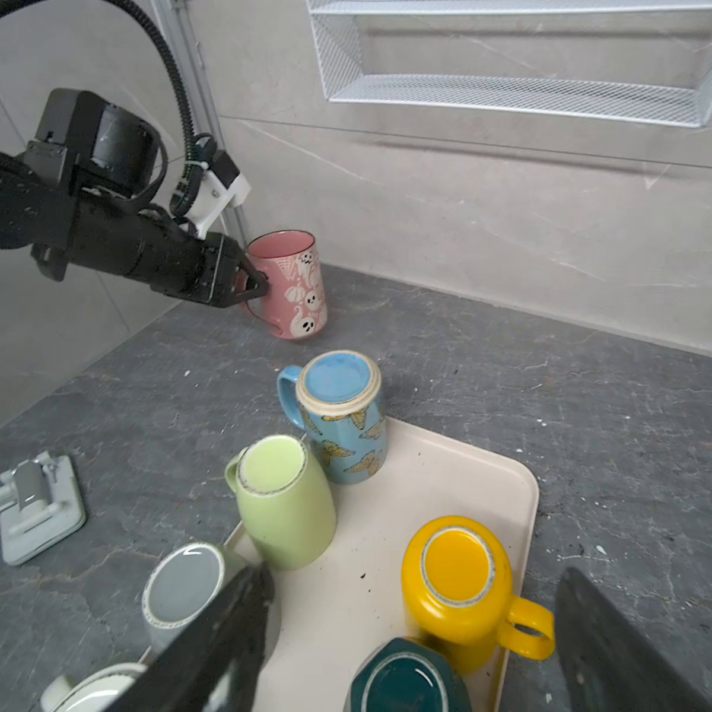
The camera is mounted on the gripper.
Vertical end effector aim correction toward the teal mug near (x=406, y=678) (wrist cam):
Down.
the yellow mug near (x=461, y=601) relative offset (hand frame):
3.6cm to the right / 16.7cm down / 10.5cm forward.
